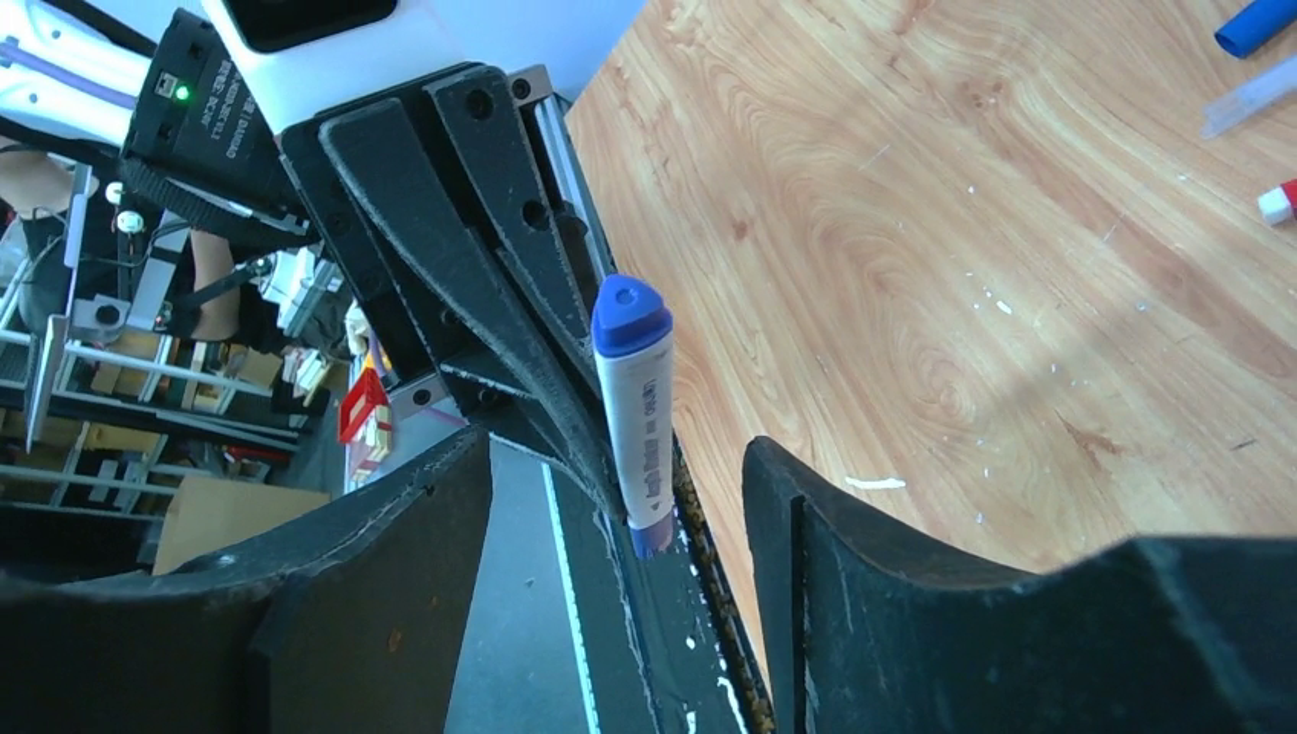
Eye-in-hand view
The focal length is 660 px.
Q: How much is the width of the blue cap @ (632,317)?
A: 12 mm
Q: Can you tell how far the blue cap @ (632,317) is from the camera?
Options: 61 mm | 165 mm | 37 mm | 100 mm
A: 100 mm
